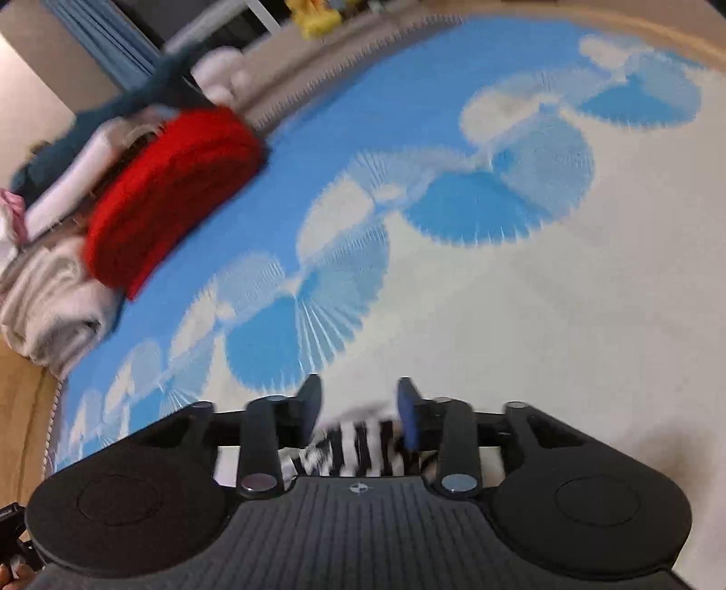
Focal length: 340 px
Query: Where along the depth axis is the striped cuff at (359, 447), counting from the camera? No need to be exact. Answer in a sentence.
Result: I'd estimate 27 centimetres.
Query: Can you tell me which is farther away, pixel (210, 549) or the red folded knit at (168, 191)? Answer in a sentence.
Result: That's the red folded knit at (168, 191).
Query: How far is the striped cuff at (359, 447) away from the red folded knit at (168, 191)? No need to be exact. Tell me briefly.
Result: Best guess: 75 centimetres.
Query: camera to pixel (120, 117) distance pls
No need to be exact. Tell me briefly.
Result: 69 centimetres from the camera.
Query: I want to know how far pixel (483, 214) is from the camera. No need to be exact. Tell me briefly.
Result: Approximately 34 centimetres.
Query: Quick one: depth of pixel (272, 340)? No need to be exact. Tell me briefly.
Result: Approximately 41 centimetres.
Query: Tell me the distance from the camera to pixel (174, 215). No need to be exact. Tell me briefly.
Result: About 76 centimetres from the camera.
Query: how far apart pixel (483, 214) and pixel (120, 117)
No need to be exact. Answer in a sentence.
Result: The distance is about 101 centimetres.
